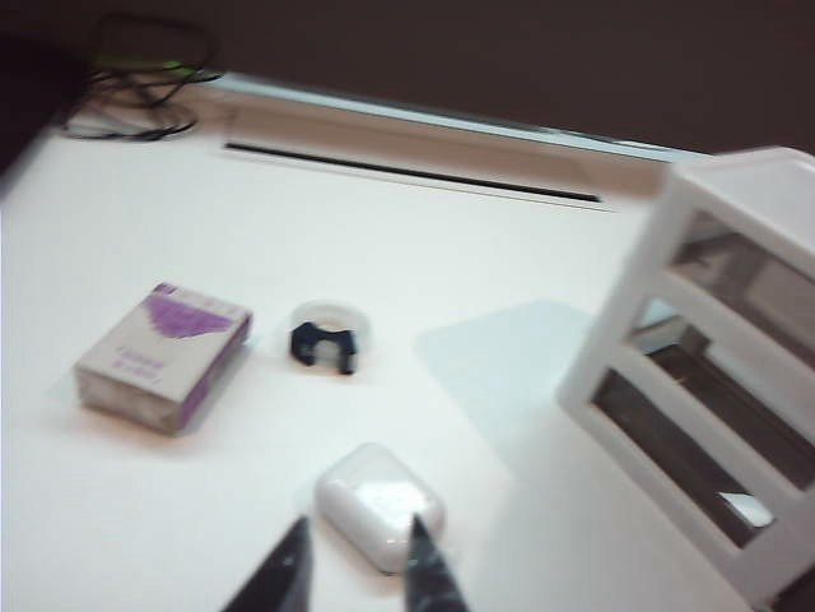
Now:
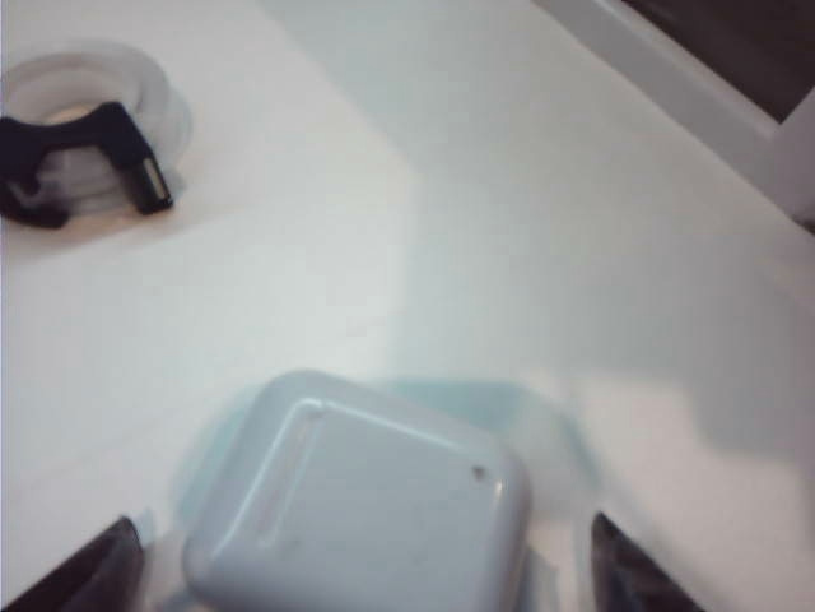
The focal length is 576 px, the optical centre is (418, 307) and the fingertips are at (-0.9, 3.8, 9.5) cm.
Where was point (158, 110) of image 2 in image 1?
[363, 337]
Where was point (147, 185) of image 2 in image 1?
[347, 363]
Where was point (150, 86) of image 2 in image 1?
[363, 327]
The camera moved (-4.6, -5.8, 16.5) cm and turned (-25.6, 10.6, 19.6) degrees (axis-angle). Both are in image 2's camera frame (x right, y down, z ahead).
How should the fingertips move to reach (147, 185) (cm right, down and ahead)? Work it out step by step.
In image 1: (347, 363)
Lens distortion: small
Without the rotation = (347, 363) rotated by (25.6, -10.6, -19.6) degrees = (208, 142)
Disparity in x = 208 - 147 = 61 px
Pixels from centre = 208 - 418 = -210 px
Depth = (focal length * move right - pixels from centre * move ahead) / disparity = (576 * (-4.6) - (-210) * 16.5) / 61 = (-2649.6 - (-3465)) / 61 = 815.4 / 61 = 13.4 cm
Right of the camera = (x - centre x) * depth / focal length = (147 - 418) * 13.4 / 576 = -6.3 cm
Down from the camera = (y - centre y) * depth / focal length = (185 - 307) * 13.4 / 576 = -2.8 cm
From the fingertips = (right, down, depth) - fingertips = (-6.3, -2.8, 13.4) - (-0.9, 3.8, 9.5) = (-5.4, -6.6, 3.9) cm
Is that point where the fingertips would close? no
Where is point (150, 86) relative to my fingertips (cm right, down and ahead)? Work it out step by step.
In image 1: (363, 327)
Lens distortion: small
Without the rotation = (363, 327) rotated by (25.6, -10.6, -19.6) degrees = (207, 96)
Disparity in x = 207 - 150 = 57 px
Pixels from centre = 207 - 418 = -211 px
Depth = (focal length * move right - pixels from centre * move ahead) / disparity = (576 * (-4.6) - (-211) * 16.5) / 57 = (-2649.6 - (-3481.5)) / 57 = 831.9 / 57 = 14.6 cm
Right of the camera = (x - centre x) * depth / focal length = (150 - 418) * 14.6 / 576 = -6.8 cm
Down from the camera = (y - centre y) * depth / focal length = (86 - 307) * 14.6 / 576 = -5.6 cm
From the fingertips = (right, down, depth) - fingertips = (-6.8, -5.6, 14.6) - (-0.9, 3.8, 9.5) = (-5.9, -9.4, 5.1) cm
Is that point where the fingertips would close? no
